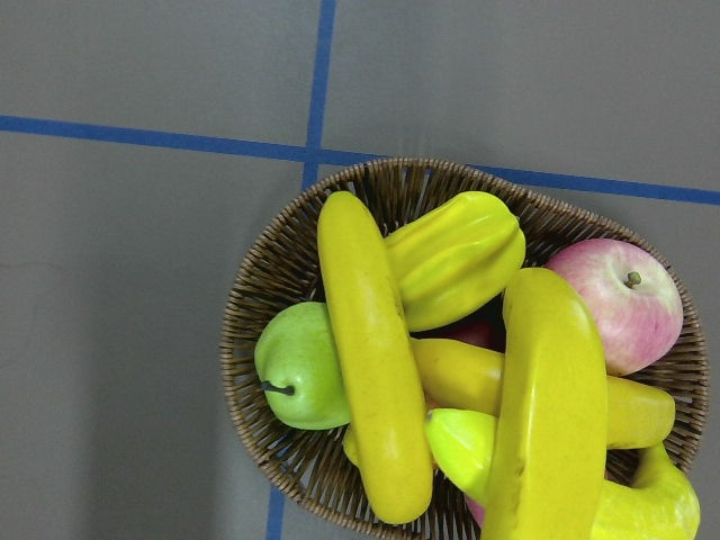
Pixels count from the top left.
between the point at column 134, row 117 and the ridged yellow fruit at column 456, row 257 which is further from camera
the point at column 134, row 117
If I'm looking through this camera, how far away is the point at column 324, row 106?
35.6 cm
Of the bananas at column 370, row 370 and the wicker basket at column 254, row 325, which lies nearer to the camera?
the bananas
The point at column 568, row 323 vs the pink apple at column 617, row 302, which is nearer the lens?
the point at column 568, row 323
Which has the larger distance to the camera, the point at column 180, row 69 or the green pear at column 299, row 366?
the point at column 180, row 69
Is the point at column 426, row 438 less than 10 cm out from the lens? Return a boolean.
false
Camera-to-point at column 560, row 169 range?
36.9 cm
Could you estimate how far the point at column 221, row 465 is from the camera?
34.8 cm
